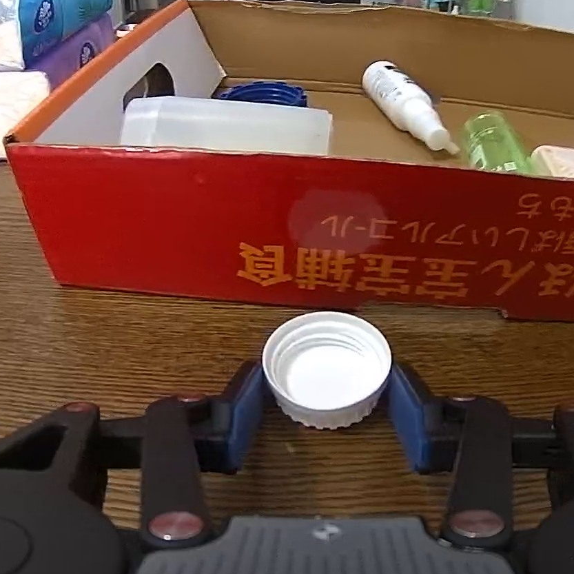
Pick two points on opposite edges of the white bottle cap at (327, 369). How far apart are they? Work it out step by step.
Actual span: about 3.8 cm
Endpoints: (327, 311), (327, 428)
Apparent span = 428 - 311 = 117 px
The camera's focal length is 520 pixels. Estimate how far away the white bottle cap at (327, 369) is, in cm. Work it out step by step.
Depth = focal length * actual span / apparent span = 520 * 3.8 / 117 = 16.9 cm
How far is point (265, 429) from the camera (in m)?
0.157
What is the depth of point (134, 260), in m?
0.187
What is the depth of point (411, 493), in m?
0.143
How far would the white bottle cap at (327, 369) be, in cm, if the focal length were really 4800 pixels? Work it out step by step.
Depth = focal length * actual span / apparent span = 4800 * 3.8 / 117 = 155.9 cm
